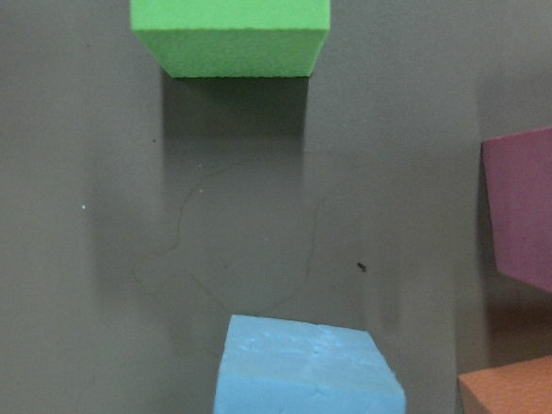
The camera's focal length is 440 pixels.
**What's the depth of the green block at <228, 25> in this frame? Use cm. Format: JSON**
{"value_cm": 13.0}

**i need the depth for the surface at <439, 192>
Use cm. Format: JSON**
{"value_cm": 19.5}

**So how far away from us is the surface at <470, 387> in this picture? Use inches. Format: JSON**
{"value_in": 7.5}

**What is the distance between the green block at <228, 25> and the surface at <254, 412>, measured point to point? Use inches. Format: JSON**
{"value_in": 4.6}

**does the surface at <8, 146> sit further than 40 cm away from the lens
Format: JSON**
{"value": false}

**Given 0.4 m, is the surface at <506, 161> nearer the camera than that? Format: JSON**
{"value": true}

